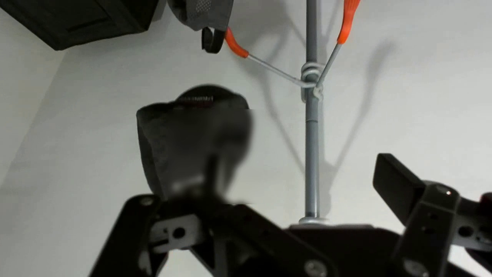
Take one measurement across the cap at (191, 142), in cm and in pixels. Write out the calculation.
Physical size: about 13.0 cm
Opposite edges: (138, 143), (250, 141)
Size in the image = sqrt((250 - 138)^2 + (143 - 141)^2) = 112 px
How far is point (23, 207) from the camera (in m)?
1.06
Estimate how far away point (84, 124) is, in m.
1.14
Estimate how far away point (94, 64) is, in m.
1.30
